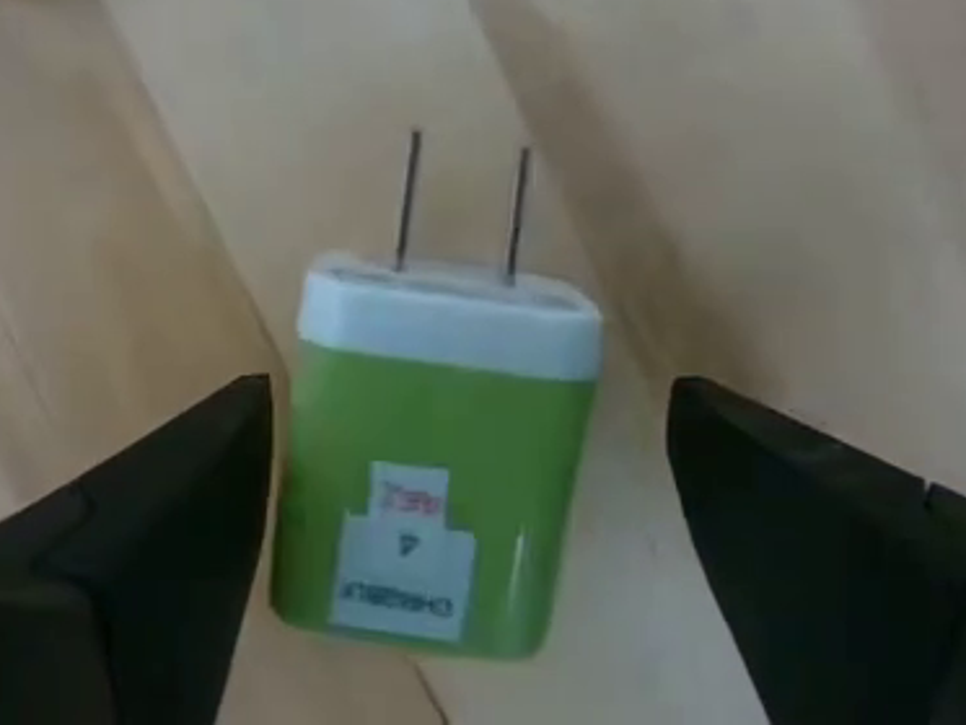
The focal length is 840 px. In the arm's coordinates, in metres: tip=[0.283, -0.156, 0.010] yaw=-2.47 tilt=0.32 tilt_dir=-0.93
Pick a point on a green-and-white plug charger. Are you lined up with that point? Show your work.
Green-and-white plug charger: at (431, 472)
Spot straight below the gripper: (476, 414)
Gap right in the picture ≈ -0.007 m
Gap up in the picture ≈ -0.004 m
Picture right, in the arm's axes = (cos(yaw), sin(yaw)) = (cos(-2.47), sin(-2.47)) = (-0.783, -0.622)
Picture up, in the arm's axes = (-sin(yaw), cos(yaw)) = (0.622, -0.783)
Move = gap right · picture right + gap up · picture up = -0.007 · (-0.783, -0.622) + (-0.004) · (0.622, -0.783) = (0.003, 0.007) m
New position = tip + move = (0.283, -0.156) + (0.003, 0.007) = (0.286, -0.149) m
Length of the move = √(0.003² + 0.007²) = 0.008 m
Lined up (within 0.02 m)? 0.008 < 0.02, so yes
